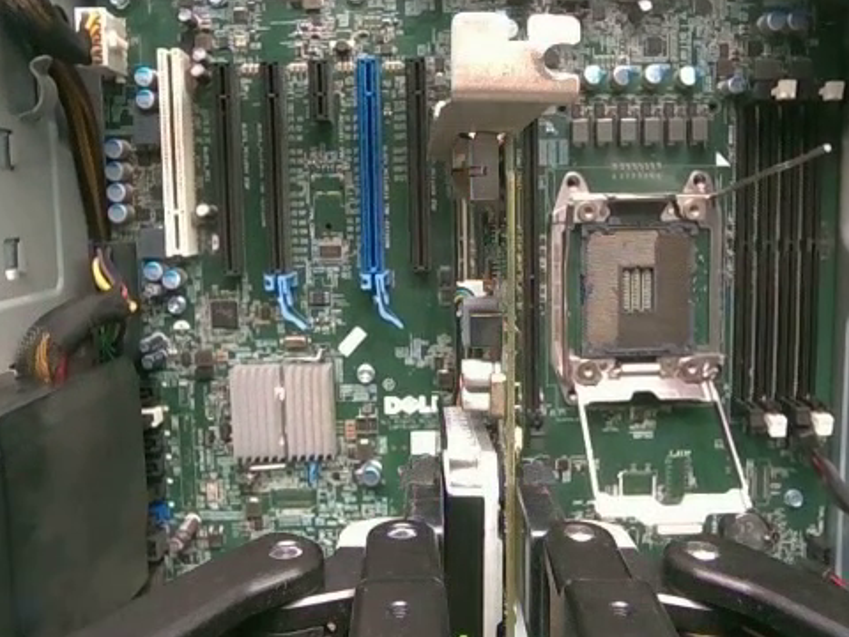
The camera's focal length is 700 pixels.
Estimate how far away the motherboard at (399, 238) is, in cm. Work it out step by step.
Actual size ≈ 30.8 cm
Endpoints: (136, 244), (833, 230)
Apparent size = √((833 - 136)² + (244 - 230)²) = 697 px
Distance = focal length × actual size / apparent size = 700 × 30.8 / 697 = 30.9 cm
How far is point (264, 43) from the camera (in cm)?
29.8
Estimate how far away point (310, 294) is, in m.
0.306
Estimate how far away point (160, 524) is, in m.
0.310
